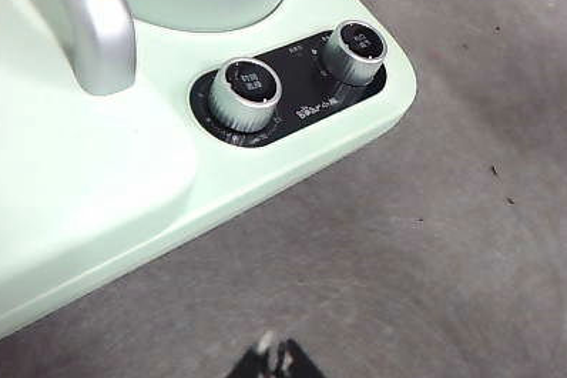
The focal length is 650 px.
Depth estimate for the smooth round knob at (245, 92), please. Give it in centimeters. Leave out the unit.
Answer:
31.0
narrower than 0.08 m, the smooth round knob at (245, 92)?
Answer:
Yep.
